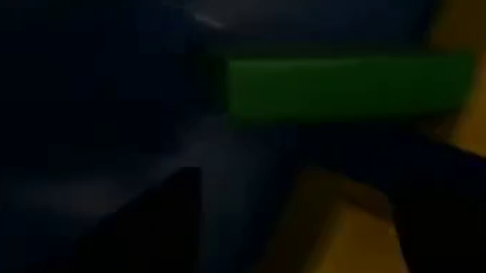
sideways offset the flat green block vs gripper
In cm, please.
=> 0.9 cm right
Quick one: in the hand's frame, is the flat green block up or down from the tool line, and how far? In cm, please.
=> 2.7 cm up
